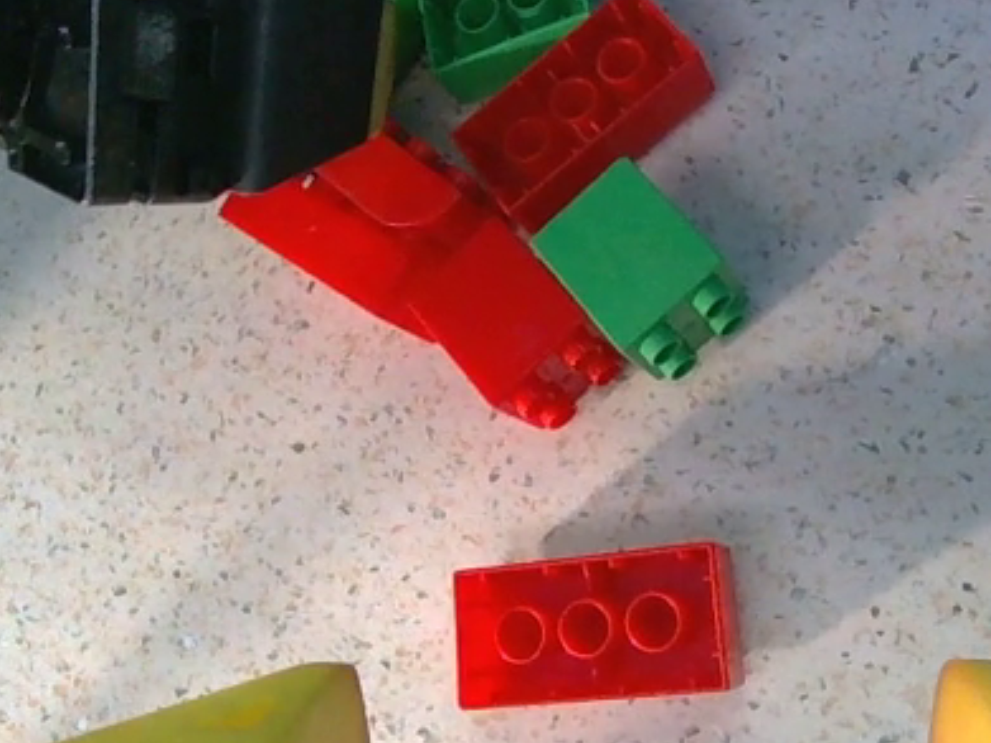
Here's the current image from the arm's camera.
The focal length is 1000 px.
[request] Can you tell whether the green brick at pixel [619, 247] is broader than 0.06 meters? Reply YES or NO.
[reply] NO
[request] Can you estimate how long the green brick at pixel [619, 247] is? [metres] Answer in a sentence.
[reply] The true length of the green brick at pixel [619, 247], not its pixel size, is 0.047 meters.
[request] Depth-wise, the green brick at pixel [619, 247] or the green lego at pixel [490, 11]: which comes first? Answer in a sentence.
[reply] In the comparison between the green brick at pixel [619, 247] and the green lego at pixel [490, 11], the closer to the camera is the green brick.
